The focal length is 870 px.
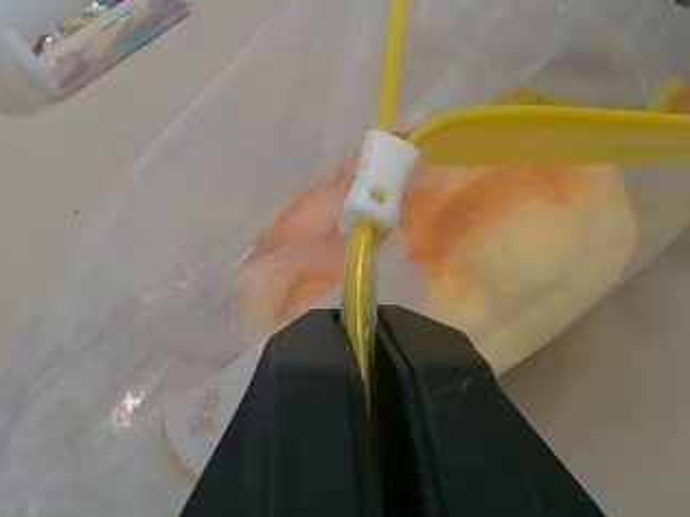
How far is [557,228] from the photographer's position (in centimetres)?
17.8

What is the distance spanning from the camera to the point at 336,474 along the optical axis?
0.221 feet

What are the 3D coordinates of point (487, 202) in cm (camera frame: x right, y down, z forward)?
(2.9, -1.1, 18.0)

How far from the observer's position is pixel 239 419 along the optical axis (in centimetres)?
7.6

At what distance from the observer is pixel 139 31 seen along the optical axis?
46.1 centimetres

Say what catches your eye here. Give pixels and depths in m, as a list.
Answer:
- small white slider [375,176]: 0.101 m

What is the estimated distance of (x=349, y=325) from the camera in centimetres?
9.2

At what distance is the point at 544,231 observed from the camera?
0.582 feet

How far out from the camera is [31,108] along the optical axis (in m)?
0.452

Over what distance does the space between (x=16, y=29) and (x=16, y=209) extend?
0.204 meters

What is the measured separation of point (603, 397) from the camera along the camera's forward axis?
0.196 m

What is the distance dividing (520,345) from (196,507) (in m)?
0.129

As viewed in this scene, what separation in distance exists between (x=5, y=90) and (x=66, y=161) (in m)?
0.138

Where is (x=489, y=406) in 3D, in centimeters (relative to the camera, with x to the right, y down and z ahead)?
(1.2, 1.3, 7.5)
